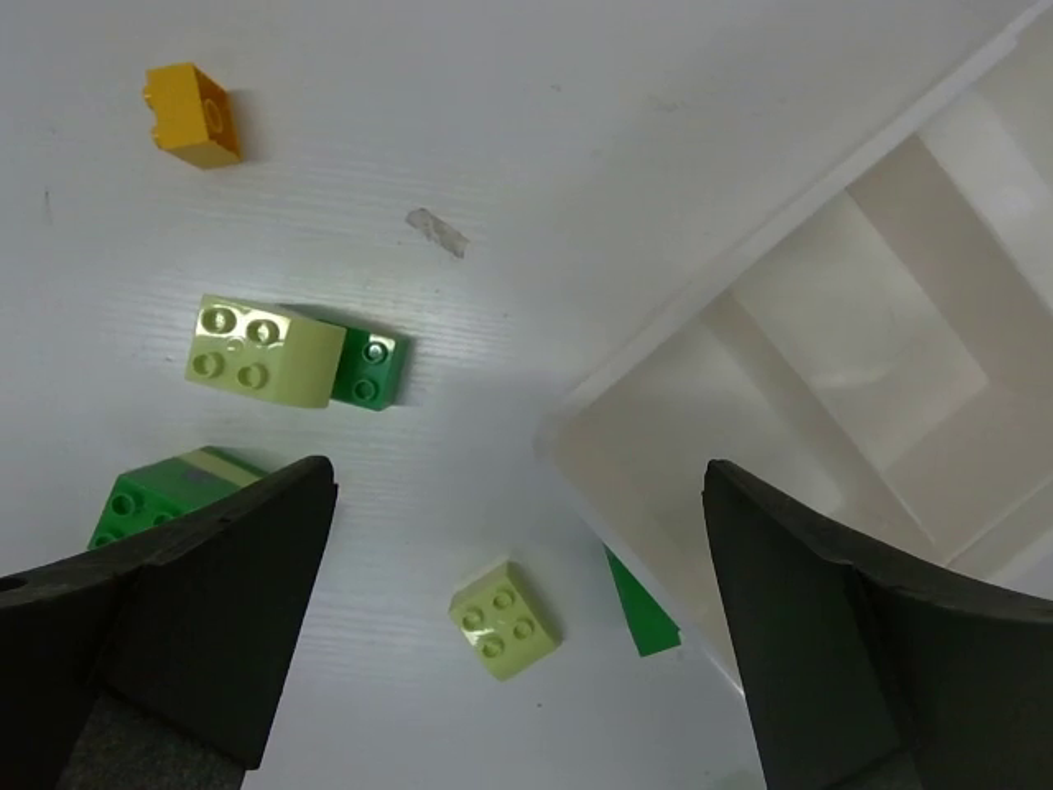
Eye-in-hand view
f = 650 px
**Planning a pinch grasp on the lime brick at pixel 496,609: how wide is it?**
0.035 metres

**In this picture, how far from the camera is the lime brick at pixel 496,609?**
0.285 metres

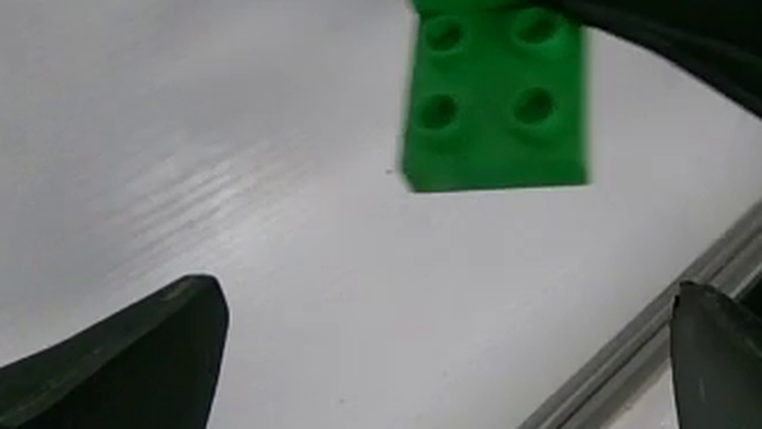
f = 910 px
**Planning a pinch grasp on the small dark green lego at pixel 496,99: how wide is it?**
0.029 metres

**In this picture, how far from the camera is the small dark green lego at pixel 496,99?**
0.151 metres

